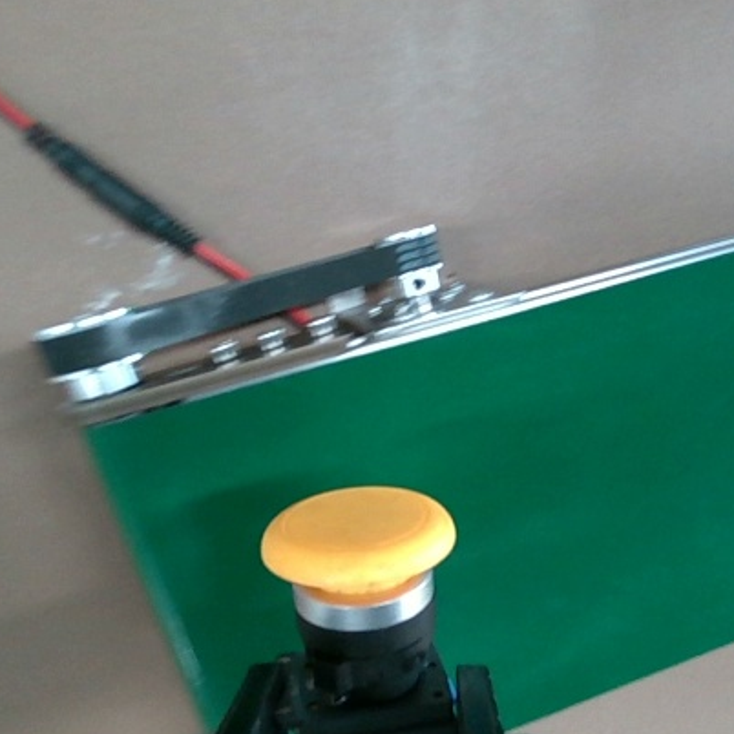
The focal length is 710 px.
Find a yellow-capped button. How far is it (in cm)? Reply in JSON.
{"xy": [355, 543], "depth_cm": 14.0}
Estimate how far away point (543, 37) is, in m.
0.26
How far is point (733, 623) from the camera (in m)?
0.27
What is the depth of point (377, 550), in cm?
13.8
